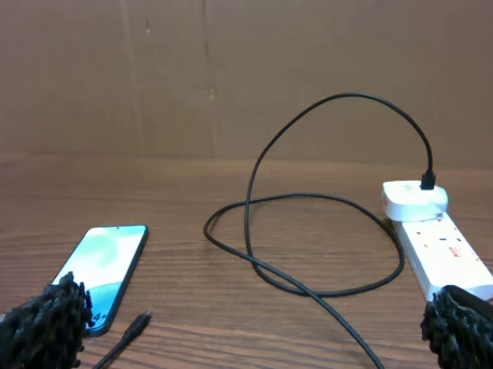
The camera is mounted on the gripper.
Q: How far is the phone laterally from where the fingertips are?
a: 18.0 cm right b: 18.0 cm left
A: b
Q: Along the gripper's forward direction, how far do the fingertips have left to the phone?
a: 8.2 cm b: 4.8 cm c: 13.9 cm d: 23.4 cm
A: d
